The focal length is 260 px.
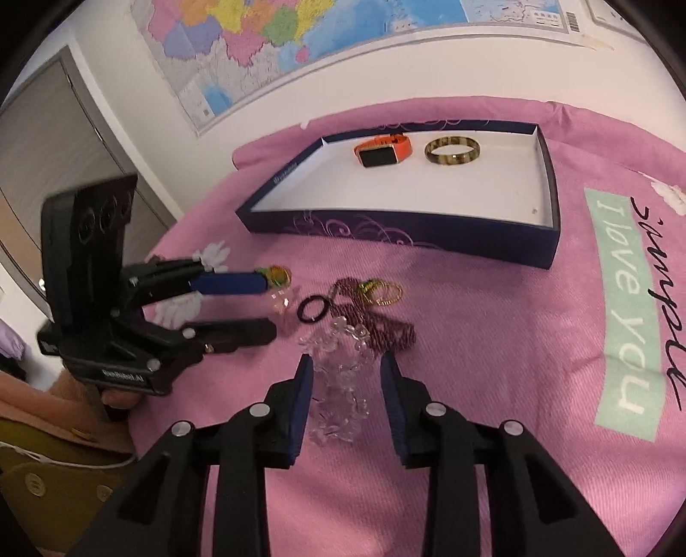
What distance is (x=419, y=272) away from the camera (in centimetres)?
16.1

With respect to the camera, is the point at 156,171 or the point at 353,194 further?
the point at 156,171

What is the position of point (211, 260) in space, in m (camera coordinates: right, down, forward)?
(-0.161, -0.043, 0.286)

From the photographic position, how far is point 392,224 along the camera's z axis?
16.8 centimetres

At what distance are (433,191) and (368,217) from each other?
0.077m

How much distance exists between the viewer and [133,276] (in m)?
0.148

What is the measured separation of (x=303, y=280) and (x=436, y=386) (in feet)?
0.409

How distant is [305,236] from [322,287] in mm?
73

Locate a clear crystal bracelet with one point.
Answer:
[344,386]

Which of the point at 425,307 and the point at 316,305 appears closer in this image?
the point at 425,307

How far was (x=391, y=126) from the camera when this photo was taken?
27.6 centimetres

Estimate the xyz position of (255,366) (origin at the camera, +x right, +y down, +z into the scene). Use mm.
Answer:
(-59, 46, 163)

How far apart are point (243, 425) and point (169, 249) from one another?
454 millimetres

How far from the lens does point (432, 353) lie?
12.5 centimetres

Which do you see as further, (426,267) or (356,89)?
(356,89)

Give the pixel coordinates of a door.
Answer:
(43, 151)

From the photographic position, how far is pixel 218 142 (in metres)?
0.608

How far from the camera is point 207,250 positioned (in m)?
0.310

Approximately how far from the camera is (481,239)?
0.449ft
